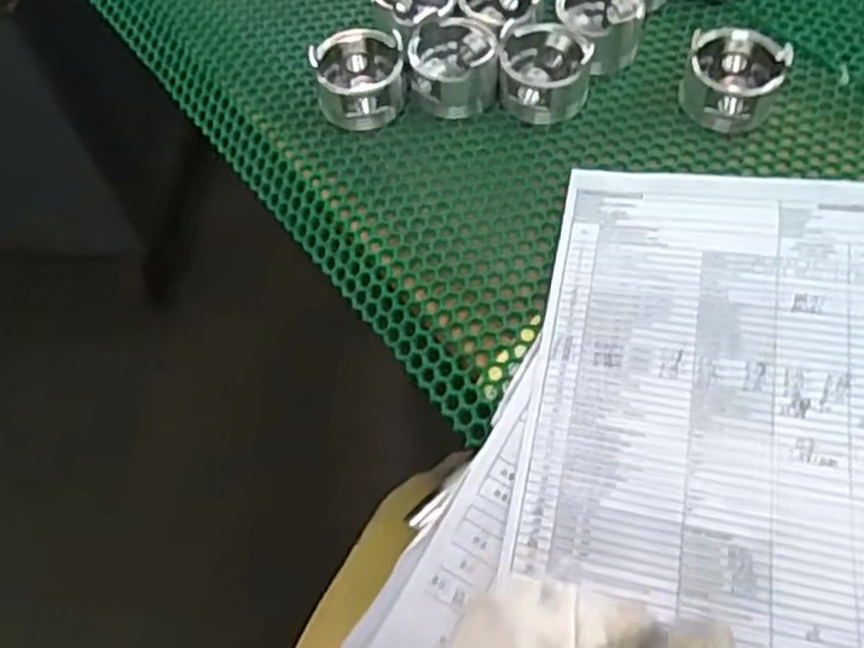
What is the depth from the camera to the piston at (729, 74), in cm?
57.8
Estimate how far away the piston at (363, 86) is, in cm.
60.1
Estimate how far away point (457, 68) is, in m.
0.584
